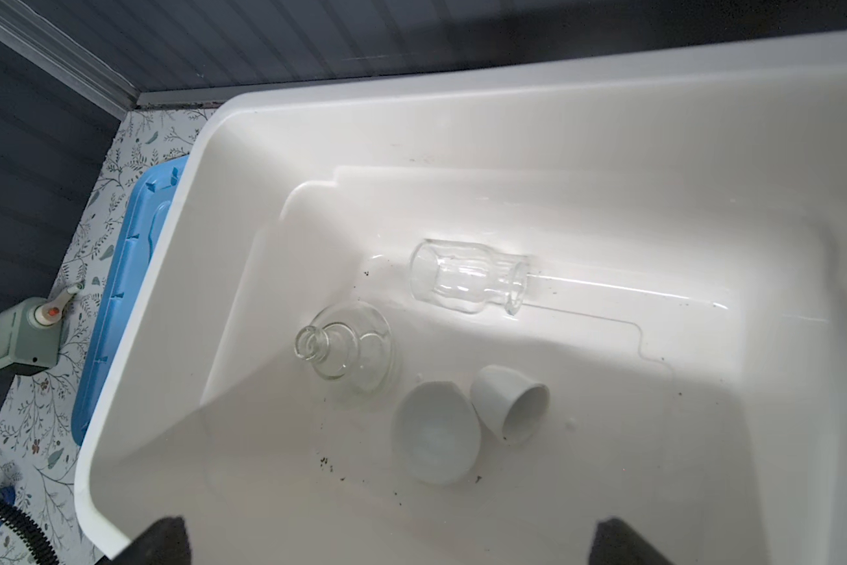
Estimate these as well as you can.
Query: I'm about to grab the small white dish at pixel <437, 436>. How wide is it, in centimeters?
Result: 6.4cm.
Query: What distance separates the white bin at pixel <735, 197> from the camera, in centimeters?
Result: 17.9cm.
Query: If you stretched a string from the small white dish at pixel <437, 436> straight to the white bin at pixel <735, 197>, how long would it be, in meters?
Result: 0.210m.
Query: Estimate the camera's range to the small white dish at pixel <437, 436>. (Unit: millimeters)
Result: 303mm.
